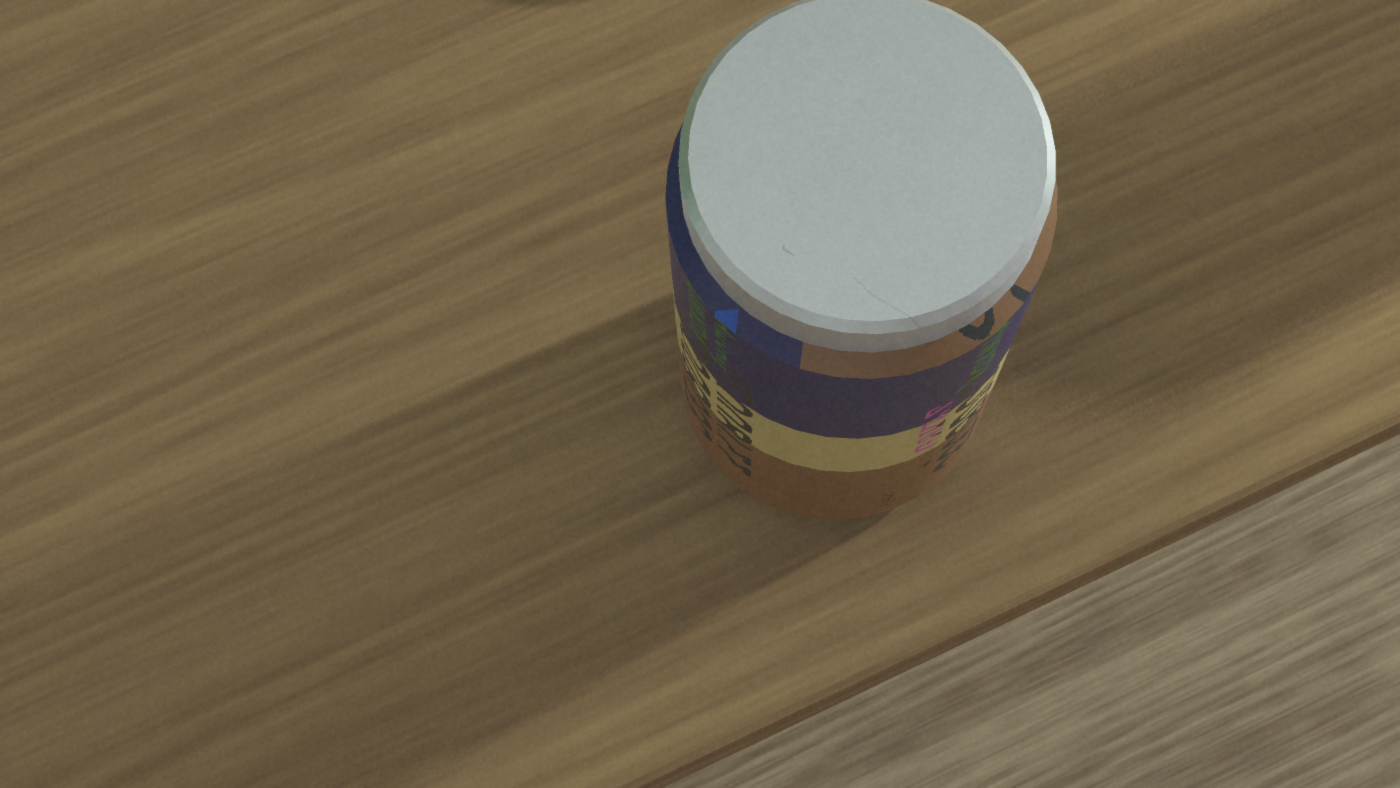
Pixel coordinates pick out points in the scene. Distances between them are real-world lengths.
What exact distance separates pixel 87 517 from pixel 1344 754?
1.084m

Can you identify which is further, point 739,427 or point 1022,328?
point 1022,328

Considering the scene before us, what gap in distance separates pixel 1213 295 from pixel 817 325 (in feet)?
0.641

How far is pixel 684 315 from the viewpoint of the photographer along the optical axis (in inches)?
16.69

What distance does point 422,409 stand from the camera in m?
0.518

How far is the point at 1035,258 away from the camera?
1.285 ft

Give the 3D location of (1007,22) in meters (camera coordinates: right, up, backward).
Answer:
(0.090, 0.109, -0.552)

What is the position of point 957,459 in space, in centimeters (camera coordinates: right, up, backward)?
(6.9, -1.8, -50.1)

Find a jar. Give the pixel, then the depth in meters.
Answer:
[853, 247], 0.374 meters

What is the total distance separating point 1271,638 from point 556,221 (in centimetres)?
99.7

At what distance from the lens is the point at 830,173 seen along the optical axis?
0.379 metres

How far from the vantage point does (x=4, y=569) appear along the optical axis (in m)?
0.506

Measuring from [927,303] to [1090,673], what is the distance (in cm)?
106.3

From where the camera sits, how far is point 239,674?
49.6 cm

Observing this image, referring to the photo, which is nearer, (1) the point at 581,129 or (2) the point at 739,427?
(2) the point at 739,427

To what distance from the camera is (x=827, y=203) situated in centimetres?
37.7

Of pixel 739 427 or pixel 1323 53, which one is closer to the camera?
pixel 739 427

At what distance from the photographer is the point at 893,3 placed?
1.282ft
